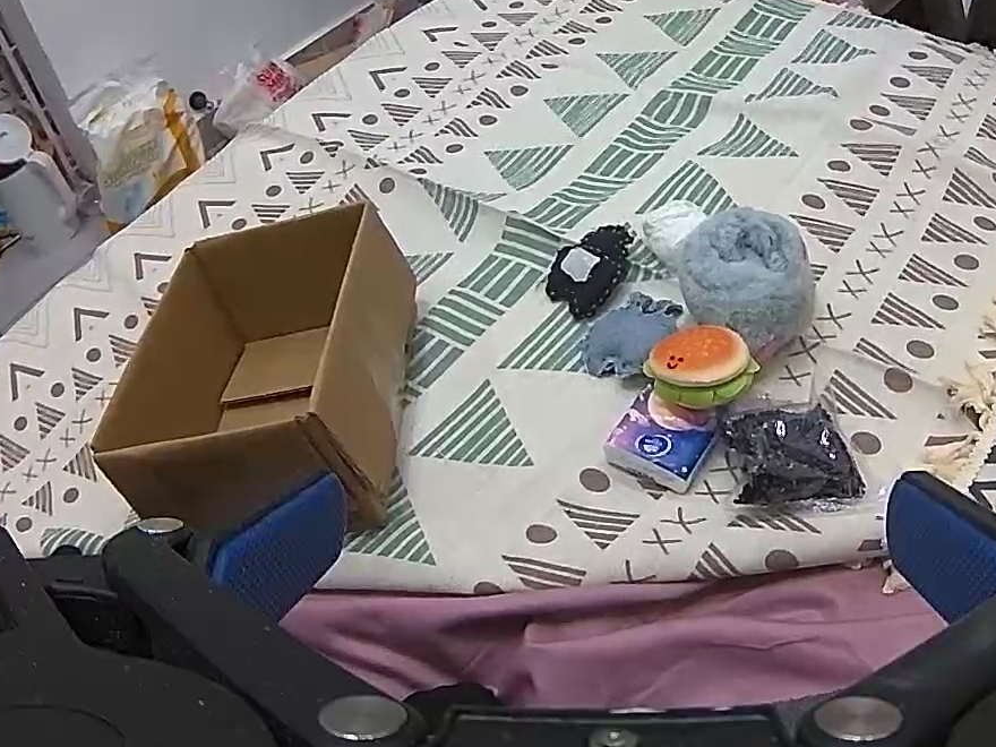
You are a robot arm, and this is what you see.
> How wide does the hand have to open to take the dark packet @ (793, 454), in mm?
about 67 millimetres
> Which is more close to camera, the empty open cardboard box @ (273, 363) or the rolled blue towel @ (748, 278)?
the rolled blue towel
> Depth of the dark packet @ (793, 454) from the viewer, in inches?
about 16.8 inches
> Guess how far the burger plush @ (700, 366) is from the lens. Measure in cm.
about 44.6 centimetres
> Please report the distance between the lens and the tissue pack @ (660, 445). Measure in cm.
about 45.7 centimetres
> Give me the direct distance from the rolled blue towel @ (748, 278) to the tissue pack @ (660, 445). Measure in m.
about 0.106 metres
